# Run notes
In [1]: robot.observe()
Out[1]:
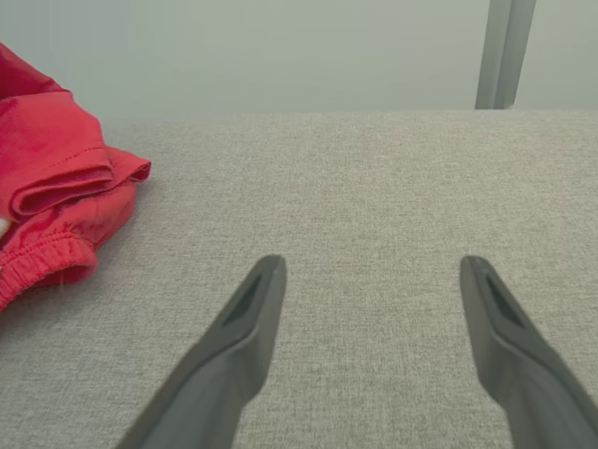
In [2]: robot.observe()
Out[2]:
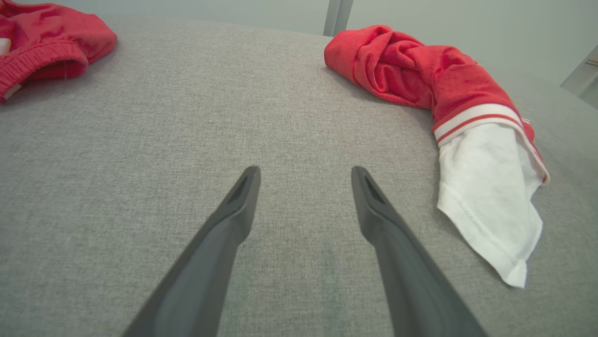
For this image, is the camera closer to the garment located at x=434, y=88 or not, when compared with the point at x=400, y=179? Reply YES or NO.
NO
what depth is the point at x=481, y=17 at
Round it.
69 cm
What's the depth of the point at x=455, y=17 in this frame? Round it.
68 cm
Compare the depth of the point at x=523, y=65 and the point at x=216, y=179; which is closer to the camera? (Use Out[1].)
The point at x=216, y=179
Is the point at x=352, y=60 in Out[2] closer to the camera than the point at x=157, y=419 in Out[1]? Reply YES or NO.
NO
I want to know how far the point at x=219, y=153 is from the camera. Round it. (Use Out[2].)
17 cm
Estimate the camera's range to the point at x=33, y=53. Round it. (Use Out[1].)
73 cm
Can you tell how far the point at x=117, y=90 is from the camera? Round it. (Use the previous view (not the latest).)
75 cm
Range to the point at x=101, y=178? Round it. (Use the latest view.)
14 cm
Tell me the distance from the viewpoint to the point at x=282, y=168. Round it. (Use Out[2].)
17 cm
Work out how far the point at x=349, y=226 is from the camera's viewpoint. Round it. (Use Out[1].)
26 cm
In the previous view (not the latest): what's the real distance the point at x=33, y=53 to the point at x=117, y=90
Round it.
13 cm
